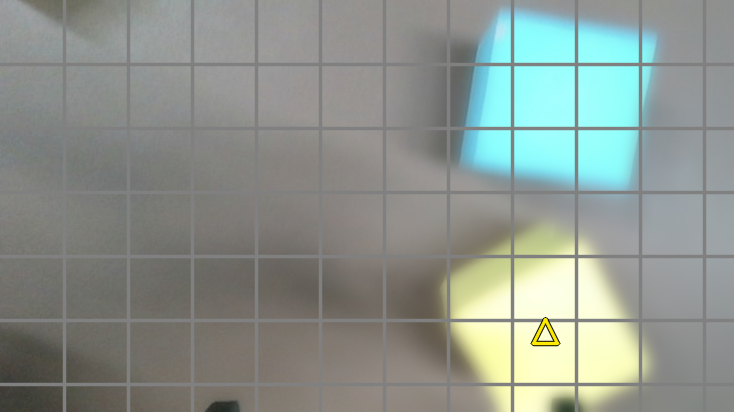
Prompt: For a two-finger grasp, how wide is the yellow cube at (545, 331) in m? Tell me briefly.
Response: I'd put it at 0.061 m.

